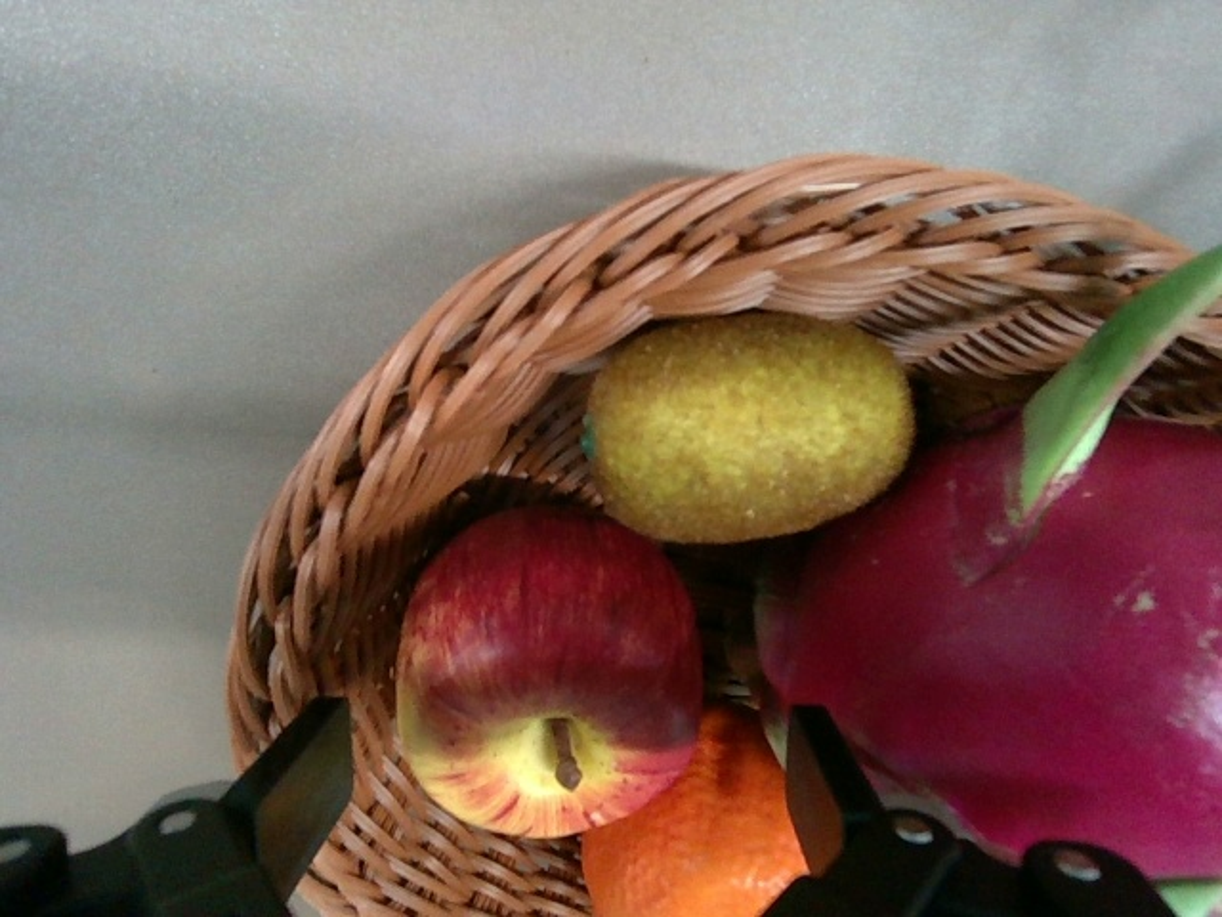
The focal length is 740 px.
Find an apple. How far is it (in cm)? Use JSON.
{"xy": [550, 669], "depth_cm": 14.3}
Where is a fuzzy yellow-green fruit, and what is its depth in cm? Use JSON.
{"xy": [747, 425], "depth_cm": 13.0}
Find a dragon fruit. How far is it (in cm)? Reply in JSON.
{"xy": [1011, 640], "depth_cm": 12.4}
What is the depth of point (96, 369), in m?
0.184
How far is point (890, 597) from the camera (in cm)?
14.0
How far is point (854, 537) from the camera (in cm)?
15.0
